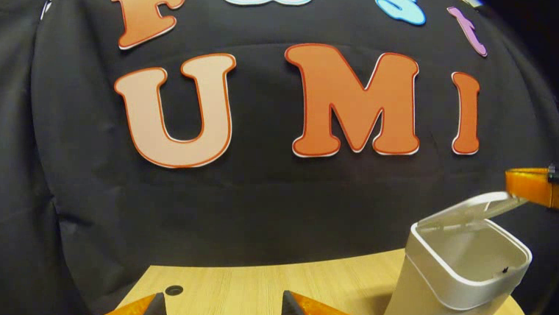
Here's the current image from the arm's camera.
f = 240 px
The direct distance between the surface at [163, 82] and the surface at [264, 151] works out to 294 mm.
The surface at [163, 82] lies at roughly 469 mm from the camera.
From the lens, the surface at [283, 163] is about 509 mm away.
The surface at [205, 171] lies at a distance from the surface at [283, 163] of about 175 mm.
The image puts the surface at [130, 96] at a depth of 471 mm.
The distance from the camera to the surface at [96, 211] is 460 mm.
